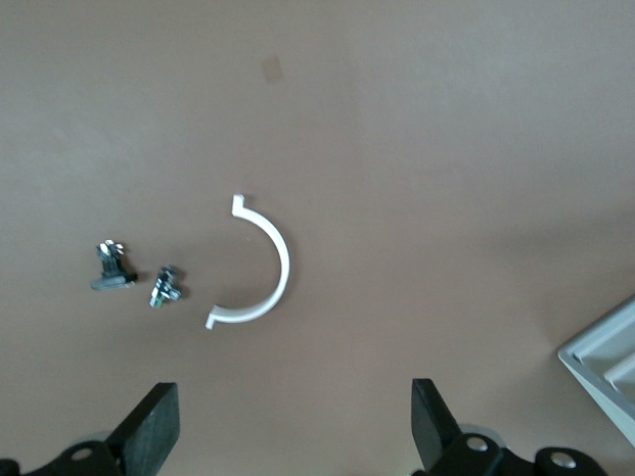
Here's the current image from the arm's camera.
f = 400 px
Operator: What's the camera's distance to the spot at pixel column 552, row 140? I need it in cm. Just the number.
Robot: 51
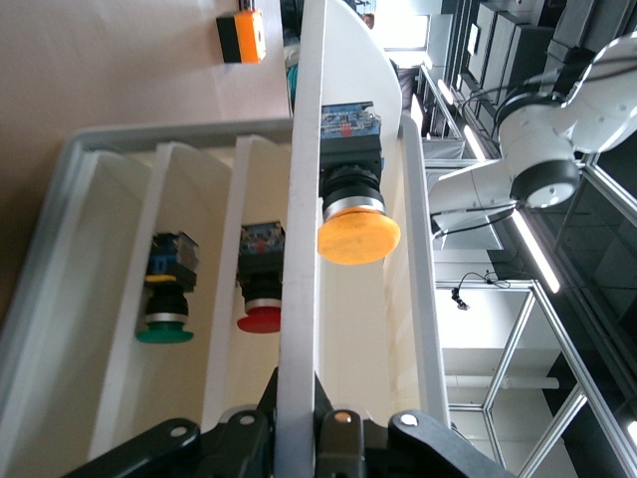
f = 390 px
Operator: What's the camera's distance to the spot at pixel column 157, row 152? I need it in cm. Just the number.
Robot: 30
